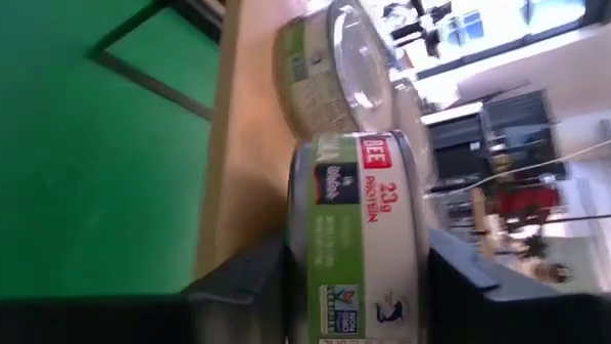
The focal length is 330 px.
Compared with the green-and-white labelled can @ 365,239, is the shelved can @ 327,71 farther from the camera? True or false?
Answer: true
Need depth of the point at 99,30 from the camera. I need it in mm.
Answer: roughly 245 mm
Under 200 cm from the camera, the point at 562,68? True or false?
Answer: false
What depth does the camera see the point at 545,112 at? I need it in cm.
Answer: roughly 331.0 cm
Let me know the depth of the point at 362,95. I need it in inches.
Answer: roughly 6.7 in
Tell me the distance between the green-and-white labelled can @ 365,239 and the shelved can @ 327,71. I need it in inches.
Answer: roughly 4.0 in
